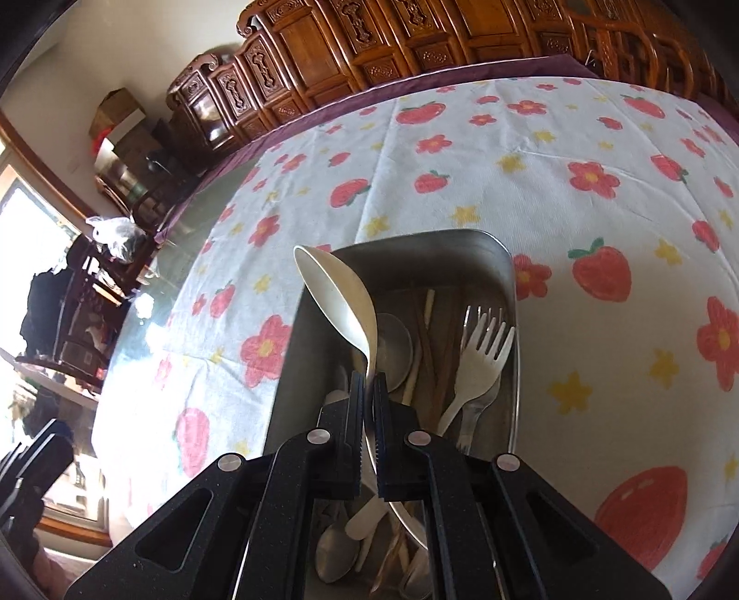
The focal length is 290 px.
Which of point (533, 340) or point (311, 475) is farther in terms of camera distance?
point (533, 340)

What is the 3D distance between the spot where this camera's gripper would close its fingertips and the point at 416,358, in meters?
0.054

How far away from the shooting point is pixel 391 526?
0.130 m

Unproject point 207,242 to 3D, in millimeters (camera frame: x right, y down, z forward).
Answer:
(-290, -125, 445)

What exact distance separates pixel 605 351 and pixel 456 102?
1.280 feet

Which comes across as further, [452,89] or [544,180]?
[452,89]

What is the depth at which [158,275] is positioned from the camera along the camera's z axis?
1.733 ft

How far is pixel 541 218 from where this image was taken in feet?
0.602

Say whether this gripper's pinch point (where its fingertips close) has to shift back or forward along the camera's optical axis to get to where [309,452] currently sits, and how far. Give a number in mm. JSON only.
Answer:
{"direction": "back", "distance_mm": 58}

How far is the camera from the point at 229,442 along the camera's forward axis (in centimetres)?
21.1

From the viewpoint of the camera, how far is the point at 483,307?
170 millimetres

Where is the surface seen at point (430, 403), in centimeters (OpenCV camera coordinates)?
(3.7, 5.4, 15.8)

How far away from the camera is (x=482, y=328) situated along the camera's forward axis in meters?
0.149

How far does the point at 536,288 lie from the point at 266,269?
0.266 meters

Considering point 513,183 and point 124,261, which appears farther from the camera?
point 124,261

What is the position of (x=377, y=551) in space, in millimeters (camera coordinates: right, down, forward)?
(6, 144, 125)

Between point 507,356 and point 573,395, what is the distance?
0.161 feet

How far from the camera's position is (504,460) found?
65mm

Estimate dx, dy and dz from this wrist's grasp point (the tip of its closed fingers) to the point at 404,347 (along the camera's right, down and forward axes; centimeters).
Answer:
(2.1, -1.5, 4.2)

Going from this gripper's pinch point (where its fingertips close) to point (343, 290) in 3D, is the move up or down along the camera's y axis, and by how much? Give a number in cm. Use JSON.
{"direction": "up", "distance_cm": 4.6}

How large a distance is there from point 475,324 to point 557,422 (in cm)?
7.8

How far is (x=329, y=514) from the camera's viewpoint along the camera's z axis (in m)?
0.148

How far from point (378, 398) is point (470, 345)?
75 millimetres

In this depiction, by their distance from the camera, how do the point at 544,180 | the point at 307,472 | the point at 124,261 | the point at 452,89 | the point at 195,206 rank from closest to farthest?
1. the point at 307,472
2. the point at 544,180
3. the point at 452,89
4. the point at 195,206
5. the point at 124,261

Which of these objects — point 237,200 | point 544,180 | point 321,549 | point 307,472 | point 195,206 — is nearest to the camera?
point 307,472

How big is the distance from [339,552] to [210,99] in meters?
1.762

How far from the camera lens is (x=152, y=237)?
123.0cm
